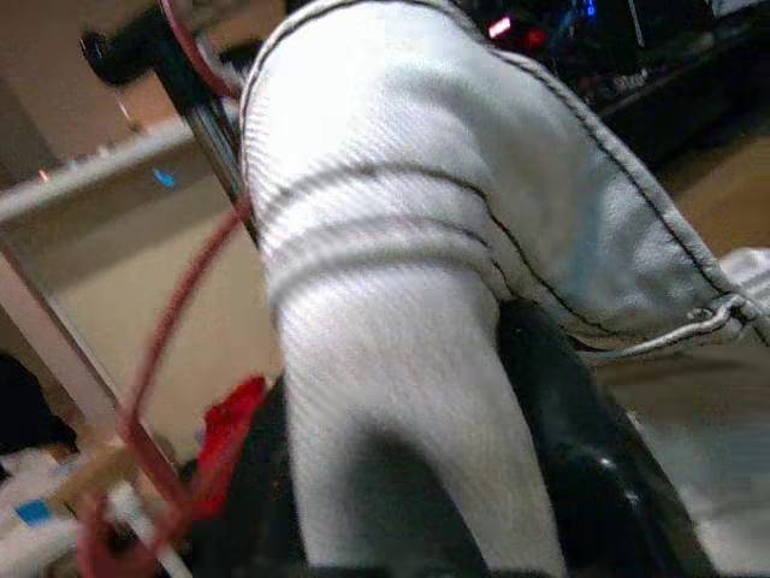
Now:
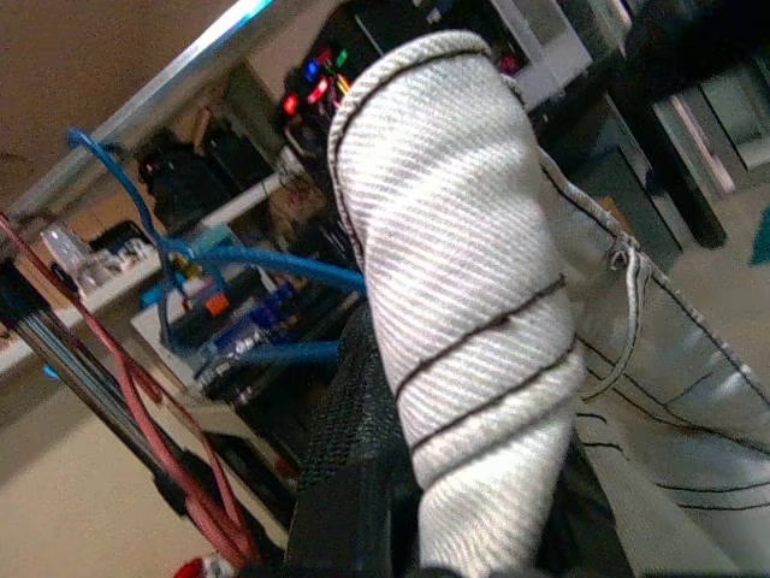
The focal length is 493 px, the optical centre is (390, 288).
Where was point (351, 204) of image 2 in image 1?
moved
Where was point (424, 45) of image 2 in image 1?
moved
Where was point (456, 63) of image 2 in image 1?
moved
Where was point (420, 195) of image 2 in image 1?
moved
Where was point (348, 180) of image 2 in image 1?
moved
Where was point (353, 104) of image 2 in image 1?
moved
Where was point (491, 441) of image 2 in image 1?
moved
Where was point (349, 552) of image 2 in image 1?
on the gripper
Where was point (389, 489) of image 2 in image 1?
moved
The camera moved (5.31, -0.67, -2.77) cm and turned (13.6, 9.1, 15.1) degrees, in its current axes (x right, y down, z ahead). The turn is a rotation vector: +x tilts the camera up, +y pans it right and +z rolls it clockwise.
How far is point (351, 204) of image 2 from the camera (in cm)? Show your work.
Match in image 1: it moved, so can't triangulate
Depth ≈ 6.3 cm
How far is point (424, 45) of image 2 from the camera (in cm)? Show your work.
Match in image 1: it moved, so can't triangulate
Depth ≈ 6.0 cm
